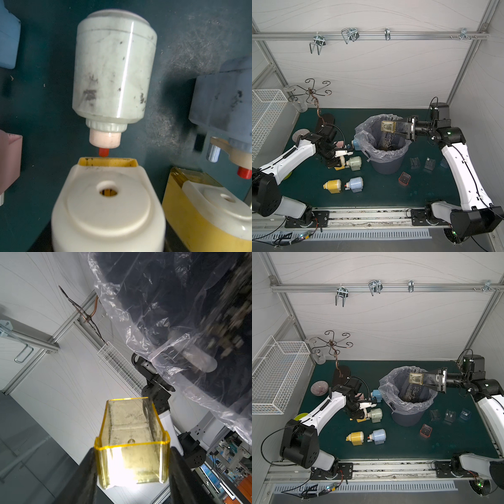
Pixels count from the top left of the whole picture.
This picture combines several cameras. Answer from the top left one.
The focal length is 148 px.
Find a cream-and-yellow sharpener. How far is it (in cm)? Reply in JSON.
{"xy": [108, 215], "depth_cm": 6.0}
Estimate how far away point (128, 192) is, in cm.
6.8
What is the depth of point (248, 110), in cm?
10.4
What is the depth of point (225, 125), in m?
0.119
